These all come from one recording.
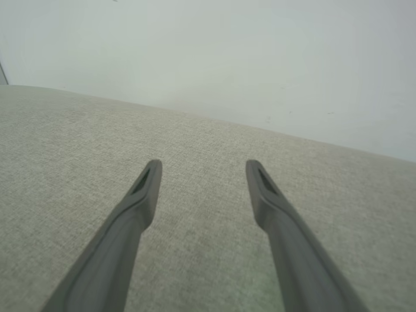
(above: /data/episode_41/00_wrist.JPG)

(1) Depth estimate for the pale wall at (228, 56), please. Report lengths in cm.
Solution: 42.5 cm.
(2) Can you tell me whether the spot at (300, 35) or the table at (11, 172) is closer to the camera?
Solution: The table at (11, 172).
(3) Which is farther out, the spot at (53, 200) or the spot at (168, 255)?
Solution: The spot at (53, 200).
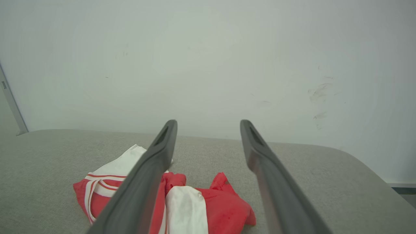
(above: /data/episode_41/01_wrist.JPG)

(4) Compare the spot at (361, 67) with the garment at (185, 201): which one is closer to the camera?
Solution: The garment at (185, 201).
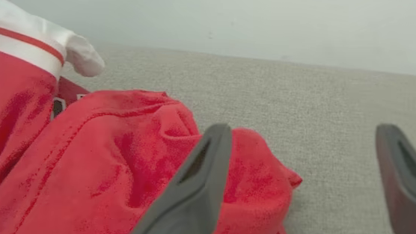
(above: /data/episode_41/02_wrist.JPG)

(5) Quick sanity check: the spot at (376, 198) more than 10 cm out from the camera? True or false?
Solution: True.
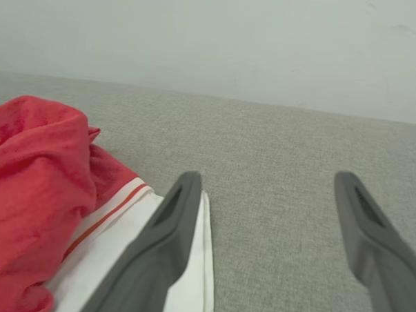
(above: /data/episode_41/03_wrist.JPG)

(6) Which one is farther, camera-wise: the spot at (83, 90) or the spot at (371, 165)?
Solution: The spot at (83, 90).
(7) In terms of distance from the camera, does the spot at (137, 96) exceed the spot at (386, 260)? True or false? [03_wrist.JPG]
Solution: True.
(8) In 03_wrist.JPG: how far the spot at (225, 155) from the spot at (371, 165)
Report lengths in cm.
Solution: 14.0 cm.
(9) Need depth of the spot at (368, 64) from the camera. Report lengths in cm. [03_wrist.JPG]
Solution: 53.5 cm.
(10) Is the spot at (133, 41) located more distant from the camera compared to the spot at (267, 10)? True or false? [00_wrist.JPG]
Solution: True.
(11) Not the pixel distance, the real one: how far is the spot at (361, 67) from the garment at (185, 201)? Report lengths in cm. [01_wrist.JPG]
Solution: 70.0 cm.
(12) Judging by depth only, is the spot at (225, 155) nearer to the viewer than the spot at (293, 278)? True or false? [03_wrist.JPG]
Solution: False.
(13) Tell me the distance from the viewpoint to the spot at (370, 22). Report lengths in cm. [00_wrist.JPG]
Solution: 31.8 cm.
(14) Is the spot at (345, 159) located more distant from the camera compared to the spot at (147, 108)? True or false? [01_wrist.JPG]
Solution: False.
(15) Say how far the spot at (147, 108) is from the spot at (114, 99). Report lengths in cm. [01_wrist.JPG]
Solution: 15.7 cm.
